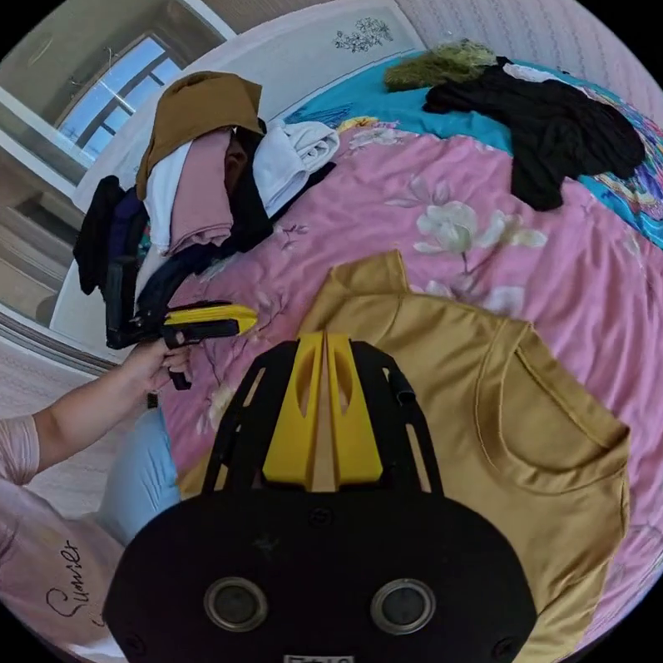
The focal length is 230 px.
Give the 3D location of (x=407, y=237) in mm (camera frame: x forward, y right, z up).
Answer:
(297, 105, 129)

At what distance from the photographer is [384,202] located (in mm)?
332

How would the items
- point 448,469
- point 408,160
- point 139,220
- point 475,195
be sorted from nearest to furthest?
point 448,469, point 475,195, point 408,160, point 139,220

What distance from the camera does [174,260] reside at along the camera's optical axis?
54.1cm

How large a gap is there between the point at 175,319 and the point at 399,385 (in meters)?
0.253

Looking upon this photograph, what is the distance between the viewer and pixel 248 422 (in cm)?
7.1

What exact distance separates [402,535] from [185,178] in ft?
1.585

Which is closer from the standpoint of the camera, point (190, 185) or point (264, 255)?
point (190, 185)

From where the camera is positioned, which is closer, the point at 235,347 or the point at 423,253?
the point at 423,253

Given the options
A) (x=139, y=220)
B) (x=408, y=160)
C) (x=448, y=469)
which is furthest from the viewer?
(x=139, y=220)

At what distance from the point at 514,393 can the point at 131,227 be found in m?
0.820

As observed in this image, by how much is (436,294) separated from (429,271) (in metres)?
0.033

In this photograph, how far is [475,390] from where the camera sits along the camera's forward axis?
0.665ft

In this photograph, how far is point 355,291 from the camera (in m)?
0.298

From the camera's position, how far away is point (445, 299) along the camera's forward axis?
0.822ft

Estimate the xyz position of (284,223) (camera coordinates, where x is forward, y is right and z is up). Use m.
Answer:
(0.438, -0.095, 0.220)

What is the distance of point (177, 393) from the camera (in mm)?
410

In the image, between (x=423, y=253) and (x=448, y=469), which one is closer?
(x=448, y=469)

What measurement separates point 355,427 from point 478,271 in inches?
10.16

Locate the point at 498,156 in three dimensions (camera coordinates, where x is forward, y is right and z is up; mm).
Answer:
(274, 293, 302)

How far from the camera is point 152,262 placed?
20.74 inches

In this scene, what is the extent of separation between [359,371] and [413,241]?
0.855ft

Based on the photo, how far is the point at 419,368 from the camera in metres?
0.234
